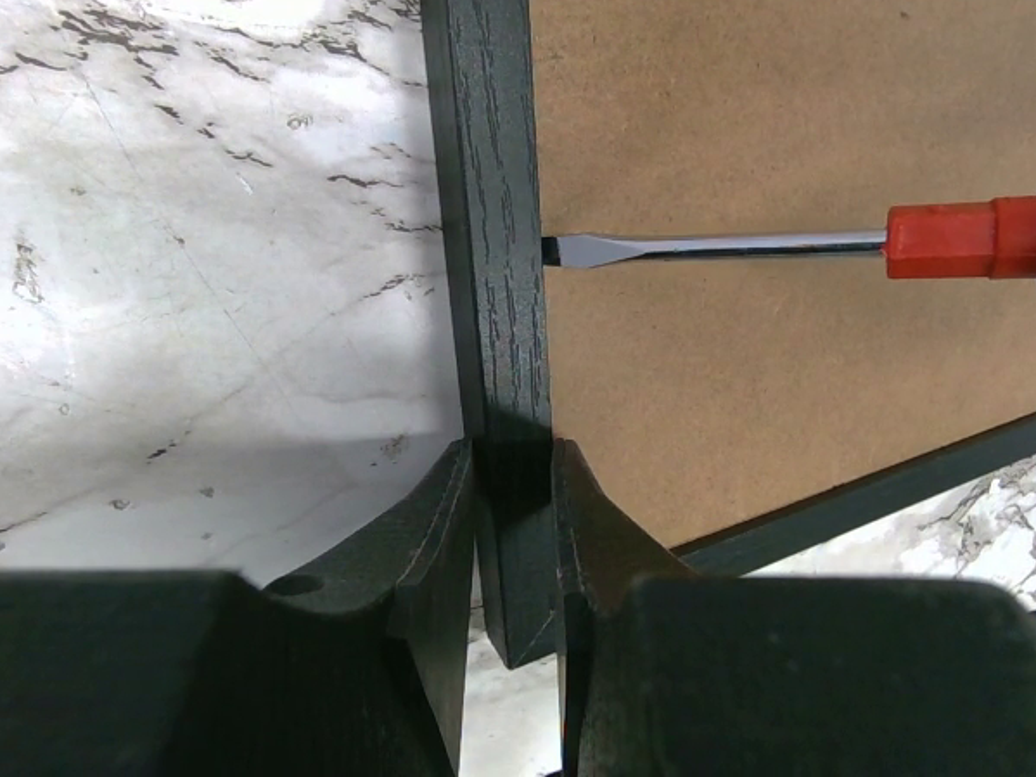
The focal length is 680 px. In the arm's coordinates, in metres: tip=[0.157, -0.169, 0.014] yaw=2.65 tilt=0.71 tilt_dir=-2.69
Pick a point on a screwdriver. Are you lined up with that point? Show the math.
Screwdriver: pixel (1007, 236)
Going straight down, the gripper lands at: (499, 441)
Gap right in the image ≈ 0.049 m
Gap up in the image ≈ 0.052 m
Image right, in the arm's axes = (cos(yaw), sin(yaw)) = (cos(2.65), sin(2.65)) = (-0.882, 0.472)
Image up, in the arm's axes = (-sin(yaw), cos(yaw)) = (-0.472, -0.882)
Move = gap right × image right + gap up × image up = 0.049 × (-0.882, 0.472) + 0.052 × (-0.472, -0.882) = (-0.068, -0.023) m
Target = tip + move = (0.157, -0.169) + (-0.068, -0.023) = (0.089, -0.192) m
Distance to move = √((-0.068)² + (-0.023)²) = 0.072 m
Lined up (within 0.02 m)? 0.072 ≥ 0.02, so no
